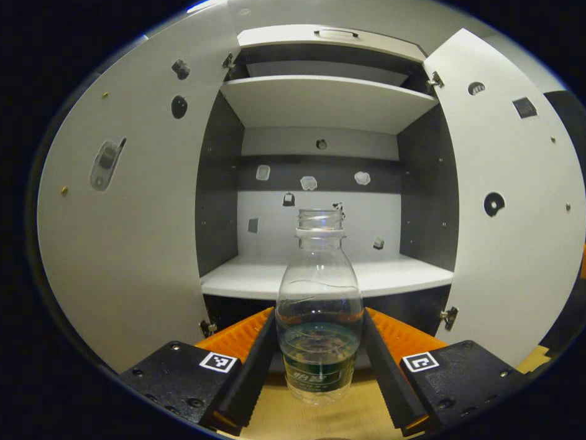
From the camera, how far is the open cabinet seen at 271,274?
0.381 meters
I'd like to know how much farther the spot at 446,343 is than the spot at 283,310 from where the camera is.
0.126 meters
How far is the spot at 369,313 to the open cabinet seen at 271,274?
0.281 meters
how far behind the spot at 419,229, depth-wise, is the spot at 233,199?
0.087 meters
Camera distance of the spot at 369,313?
0.122 meters
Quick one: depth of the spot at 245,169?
0.557 meters
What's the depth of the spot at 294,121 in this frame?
0.524 meters
